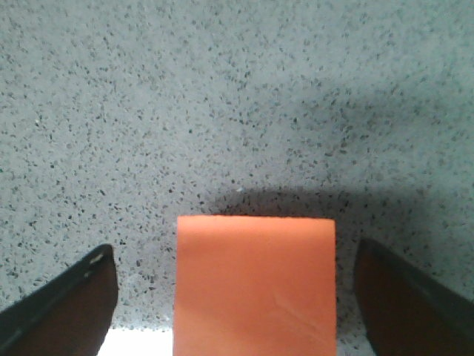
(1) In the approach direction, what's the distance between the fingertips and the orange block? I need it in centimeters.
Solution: The approach depth from the fingertips to the orange block is about 1.3 cm.
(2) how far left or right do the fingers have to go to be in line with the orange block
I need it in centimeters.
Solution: The horizontal offset in the image from the tool tip to the orange block is 0.5 cm to the right.
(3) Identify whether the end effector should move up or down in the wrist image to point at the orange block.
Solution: For the fingers to point right at the orange block, the wrist-cam view says move down.
